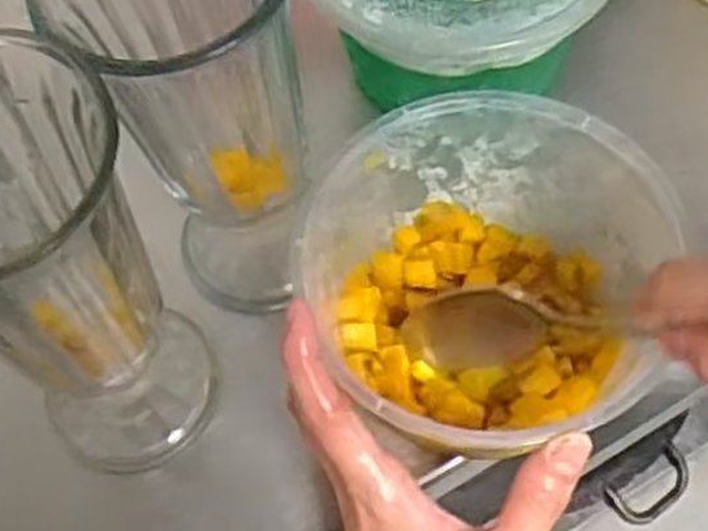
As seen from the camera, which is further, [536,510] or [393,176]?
[393,176]

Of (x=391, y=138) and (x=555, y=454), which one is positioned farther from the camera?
(x=391, y=138)

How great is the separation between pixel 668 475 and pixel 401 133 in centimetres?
85.1

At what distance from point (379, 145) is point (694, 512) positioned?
100.8cm

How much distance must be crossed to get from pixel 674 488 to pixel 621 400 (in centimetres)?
86.8

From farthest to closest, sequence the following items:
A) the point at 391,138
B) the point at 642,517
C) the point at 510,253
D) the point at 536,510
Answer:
1. the point at 642,517
2. the point at 510,253
3. the point at 391,138
4. the point at 536,510

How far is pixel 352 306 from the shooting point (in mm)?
408

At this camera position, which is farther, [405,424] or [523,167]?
[523,167]

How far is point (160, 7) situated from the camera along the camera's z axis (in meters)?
0.471

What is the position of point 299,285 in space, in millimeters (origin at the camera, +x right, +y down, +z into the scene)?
(-20, 7, 348)

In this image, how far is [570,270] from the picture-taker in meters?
0.420

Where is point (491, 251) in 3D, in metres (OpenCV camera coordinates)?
(0.062, -0.006, 0.434)

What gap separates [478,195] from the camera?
0.434m

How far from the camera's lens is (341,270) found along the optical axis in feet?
1.329

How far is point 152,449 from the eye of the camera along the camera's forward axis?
1.373 ft

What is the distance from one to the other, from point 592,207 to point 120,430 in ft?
0.730

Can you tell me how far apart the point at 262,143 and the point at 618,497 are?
801 millimetres

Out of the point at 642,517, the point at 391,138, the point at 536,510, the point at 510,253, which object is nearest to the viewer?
the point at 536,510

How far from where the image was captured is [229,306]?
44.5 centimetres

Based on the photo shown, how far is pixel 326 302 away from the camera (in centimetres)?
39.0

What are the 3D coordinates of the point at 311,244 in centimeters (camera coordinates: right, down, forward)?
(-1.6, -0.8, 37.0)

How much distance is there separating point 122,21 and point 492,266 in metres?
0.209

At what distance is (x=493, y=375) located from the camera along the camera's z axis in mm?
407
